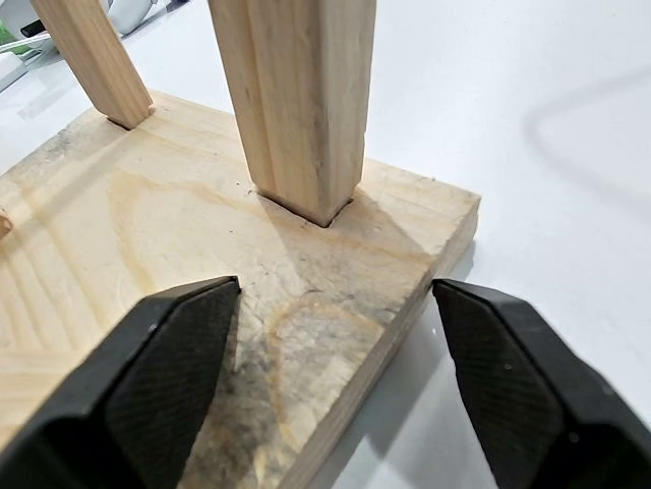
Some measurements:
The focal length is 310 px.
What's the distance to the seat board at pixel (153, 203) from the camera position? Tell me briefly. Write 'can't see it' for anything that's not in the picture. Estimated at 133 mm.
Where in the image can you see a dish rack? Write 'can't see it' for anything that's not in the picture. can't see it
